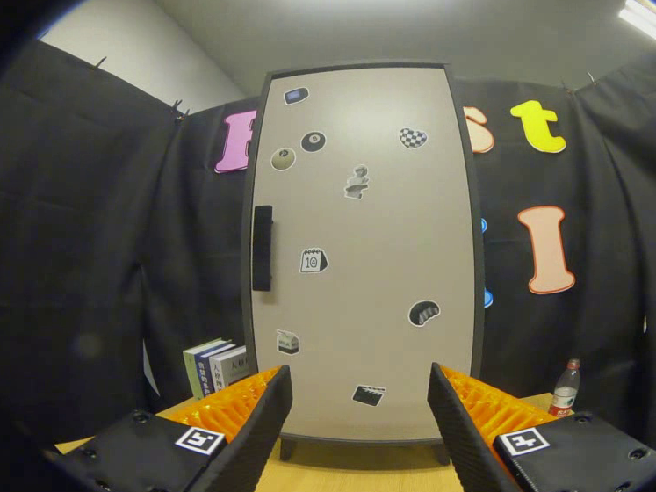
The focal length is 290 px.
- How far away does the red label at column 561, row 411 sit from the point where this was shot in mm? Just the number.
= 390
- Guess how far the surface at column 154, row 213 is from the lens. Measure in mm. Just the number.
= 1174
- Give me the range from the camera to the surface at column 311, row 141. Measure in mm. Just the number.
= 464
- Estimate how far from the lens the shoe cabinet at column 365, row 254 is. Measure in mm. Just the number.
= 423
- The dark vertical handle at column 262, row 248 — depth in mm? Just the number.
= 441
